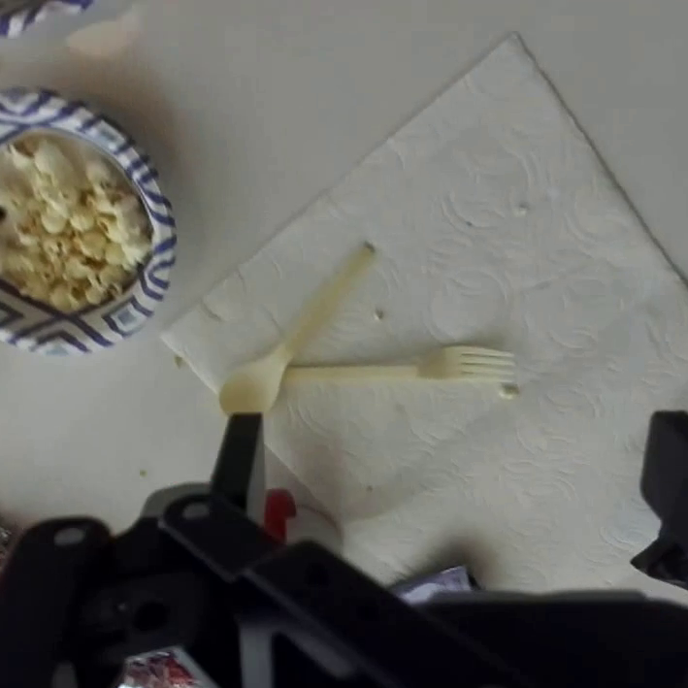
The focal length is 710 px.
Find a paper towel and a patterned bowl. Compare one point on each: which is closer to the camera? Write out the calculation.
Paper towel: at (462, 476), depth ≈ 50.1 cm
Patterned bowl: at (14, 113), depth ≈ 38.7 cm
Comparison: 38.7 < 50.1
Closer to the camera: patterned bowl
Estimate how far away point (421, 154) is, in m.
0.42
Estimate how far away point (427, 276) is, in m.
0.45
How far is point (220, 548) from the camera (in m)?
0.10
